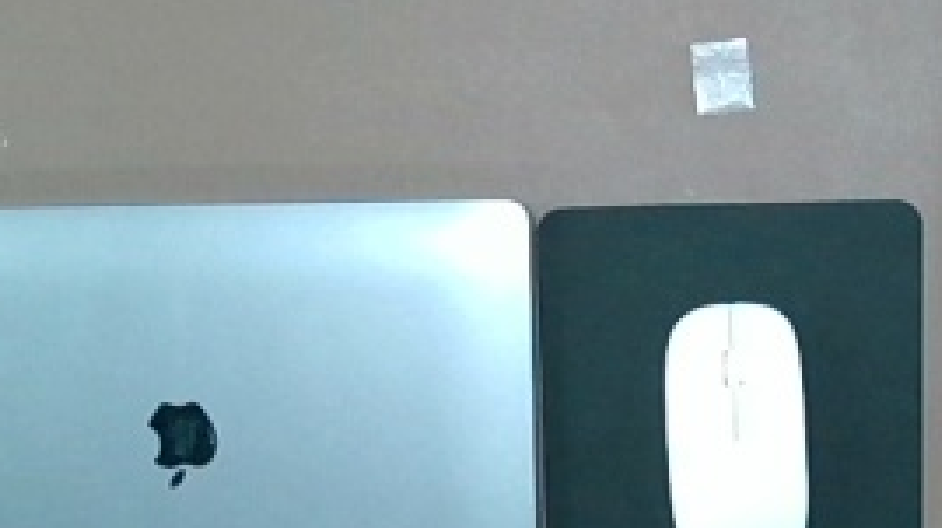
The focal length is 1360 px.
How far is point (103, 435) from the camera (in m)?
0.59
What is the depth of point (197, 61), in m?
0.58
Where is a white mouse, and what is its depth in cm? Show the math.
Location: (737, 354)
Endpoints: (666, 440), (803, 433)
Apparent size = √((803 − 666)² + (440 − 433)²) = 137 px
Physical size ≈ 5.8 cm
Distance = focal length × physical size / apparent size = 1360 × 5.8 / 137 = 57.6 cm
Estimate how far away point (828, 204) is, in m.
0.57
